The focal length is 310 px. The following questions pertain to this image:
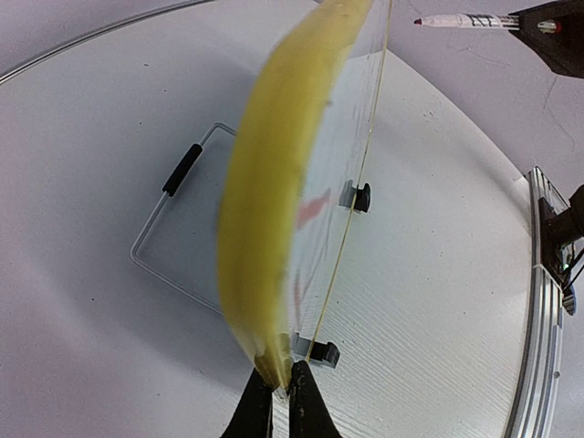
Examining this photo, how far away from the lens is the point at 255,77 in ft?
1.195

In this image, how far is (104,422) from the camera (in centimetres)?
14.7

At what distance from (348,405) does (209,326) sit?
0.409ft

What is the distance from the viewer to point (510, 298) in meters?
0.339

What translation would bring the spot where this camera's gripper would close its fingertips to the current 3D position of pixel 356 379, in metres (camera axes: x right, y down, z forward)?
(0.058, 0.081, 0.128)

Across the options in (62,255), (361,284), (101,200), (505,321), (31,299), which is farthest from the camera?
(505,321)

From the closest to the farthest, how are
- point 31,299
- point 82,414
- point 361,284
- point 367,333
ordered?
point 82,414
point 31,299
point 367,333
point 361,284

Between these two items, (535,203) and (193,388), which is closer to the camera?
(193,388)

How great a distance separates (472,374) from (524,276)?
22.1 cm

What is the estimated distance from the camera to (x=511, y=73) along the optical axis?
470 mm

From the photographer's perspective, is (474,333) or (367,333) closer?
(367,333)

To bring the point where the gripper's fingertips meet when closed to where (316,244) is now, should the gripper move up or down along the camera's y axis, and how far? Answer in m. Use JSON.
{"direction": "up", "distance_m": 0.025}

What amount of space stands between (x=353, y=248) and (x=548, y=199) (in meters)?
0.586

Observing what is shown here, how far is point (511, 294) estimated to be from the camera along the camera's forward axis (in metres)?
0.343

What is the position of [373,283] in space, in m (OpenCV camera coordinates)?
(0.082, 0.064, 0.273)

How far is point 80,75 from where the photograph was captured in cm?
27.4

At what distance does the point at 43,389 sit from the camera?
14.0 cm

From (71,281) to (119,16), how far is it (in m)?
0.394

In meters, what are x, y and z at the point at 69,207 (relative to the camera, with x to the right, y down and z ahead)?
(-0.171, -0.005, 0.208)

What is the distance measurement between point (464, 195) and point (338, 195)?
22.7cm

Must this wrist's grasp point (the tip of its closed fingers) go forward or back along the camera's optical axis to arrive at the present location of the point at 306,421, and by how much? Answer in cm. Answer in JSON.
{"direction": "back", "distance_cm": 3.3}

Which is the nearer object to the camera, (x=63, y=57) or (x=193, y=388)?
(x=193, y=388)

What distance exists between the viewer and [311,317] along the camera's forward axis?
0.773 feet

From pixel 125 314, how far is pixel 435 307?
28.5 cm

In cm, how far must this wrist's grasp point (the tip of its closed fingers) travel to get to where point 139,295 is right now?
14.7

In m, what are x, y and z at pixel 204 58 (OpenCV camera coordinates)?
(-0.100, -0.195, 0.352)

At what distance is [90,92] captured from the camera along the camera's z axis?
10.50 inches
